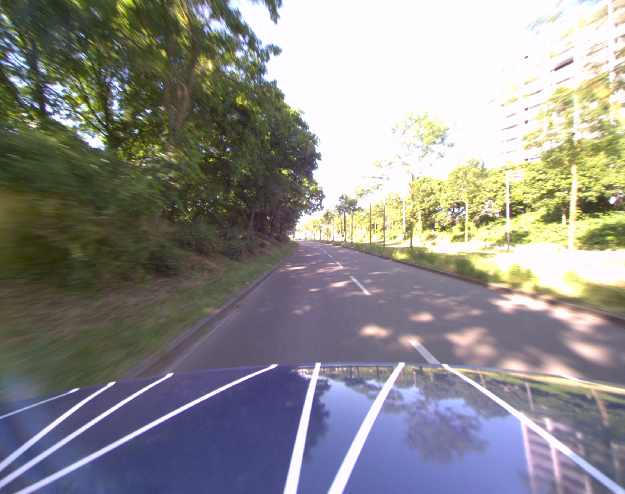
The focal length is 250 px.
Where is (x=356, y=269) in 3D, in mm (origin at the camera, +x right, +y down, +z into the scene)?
(2257, 1125, 12419)

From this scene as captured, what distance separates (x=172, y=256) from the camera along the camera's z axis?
7.35 metres

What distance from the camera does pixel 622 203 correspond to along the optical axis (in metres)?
26.4

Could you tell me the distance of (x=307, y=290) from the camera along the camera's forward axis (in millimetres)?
7844

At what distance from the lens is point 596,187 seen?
21.7 meters

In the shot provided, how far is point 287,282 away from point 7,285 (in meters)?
6.58

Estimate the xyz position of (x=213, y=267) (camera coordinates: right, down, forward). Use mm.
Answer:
(-3789, 787, 9645)

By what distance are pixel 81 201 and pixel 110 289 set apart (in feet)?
5.93

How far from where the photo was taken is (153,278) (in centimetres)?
669

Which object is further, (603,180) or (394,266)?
(603,180)

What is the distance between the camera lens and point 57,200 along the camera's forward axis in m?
4.04

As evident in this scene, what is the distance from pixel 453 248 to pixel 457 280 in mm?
18024

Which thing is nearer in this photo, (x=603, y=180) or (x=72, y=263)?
(x=72, y=263)

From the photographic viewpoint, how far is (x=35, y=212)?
3.93 metres

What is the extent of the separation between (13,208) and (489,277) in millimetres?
10428

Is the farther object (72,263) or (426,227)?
(426,227)

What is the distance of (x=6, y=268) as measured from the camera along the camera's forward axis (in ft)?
14.1

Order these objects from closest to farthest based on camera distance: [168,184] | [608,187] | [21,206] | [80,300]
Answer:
[21,206] < [80,300] < [168,184] < [608,187]

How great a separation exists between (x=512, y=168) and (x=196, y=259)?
162 feet

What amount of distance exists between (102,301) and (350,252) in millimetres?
21681

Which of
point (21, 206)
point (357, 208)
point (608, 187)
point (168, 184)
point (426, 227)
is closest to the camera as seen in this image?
point (21, 206)

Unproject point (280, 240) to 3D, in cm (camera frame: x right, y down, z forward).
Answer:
(-417, -92, 3245)

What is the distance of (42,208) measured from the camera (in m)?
4.01
